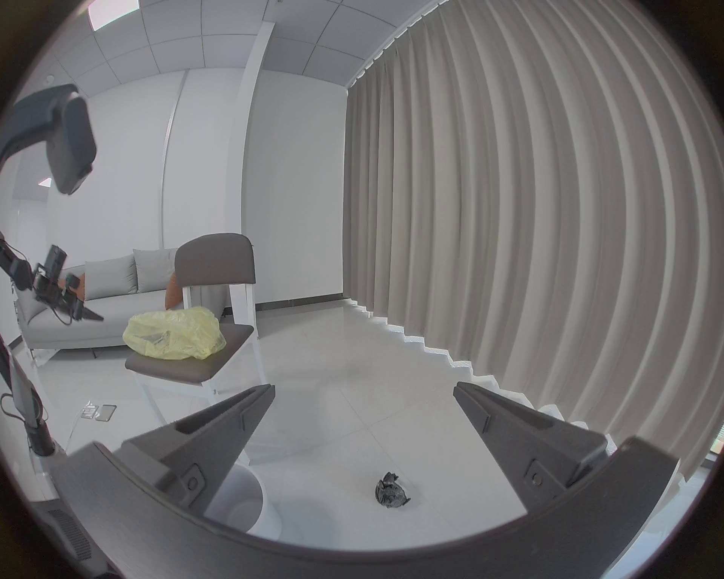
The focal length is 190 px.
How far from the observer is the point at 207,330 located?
46.0 centimetres

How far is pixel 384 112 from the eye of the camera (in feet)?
4.68

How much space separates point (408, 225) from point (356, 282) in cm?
96.4

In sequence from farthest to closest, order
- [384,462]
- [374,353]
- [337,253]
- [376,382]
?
[337,253]
[374,353]
[376,382]
[384,462]

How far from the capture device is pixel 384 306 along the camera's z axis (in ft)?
5.99

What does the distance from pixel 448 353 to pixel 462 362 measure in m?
0.12

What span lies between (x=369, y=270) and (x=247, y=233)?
1363mm

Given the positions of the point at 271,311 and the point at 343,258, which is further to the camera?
the point at 343,258

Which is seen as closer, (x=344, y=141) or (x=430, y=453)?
(x=430, y=453)

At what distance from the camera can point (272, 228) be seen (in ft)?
6.52

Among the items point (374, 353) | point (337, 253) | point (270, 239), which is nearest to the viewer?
point (374, 353)

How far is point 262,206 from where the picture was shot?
1.89 meters

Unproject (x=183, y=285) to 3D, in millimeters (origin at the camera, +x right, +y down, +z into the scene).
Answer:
(-767, -22, 658)

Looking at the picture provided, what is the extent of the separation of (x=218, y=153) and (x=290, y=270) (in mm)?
1385

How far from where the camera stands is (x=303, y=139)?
1905 mm

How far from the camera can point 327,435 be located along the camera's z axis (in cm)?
67.6

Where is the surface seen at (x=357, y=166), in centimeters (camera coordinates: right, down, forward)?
(-5.3, -136.7, 193.3)

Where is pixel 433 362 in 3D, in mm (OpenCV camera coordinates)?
(467, 466, 1183)

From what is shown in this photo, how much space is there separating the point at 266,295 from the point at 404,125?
2.16m

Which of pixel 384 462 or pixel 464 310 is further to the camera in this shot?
pixel 464 310

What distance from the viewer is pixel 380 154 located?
5.049 ft

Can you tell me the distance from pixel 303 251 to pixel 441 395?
196.5cm

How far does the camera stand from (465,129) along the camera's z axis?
32.37 inches
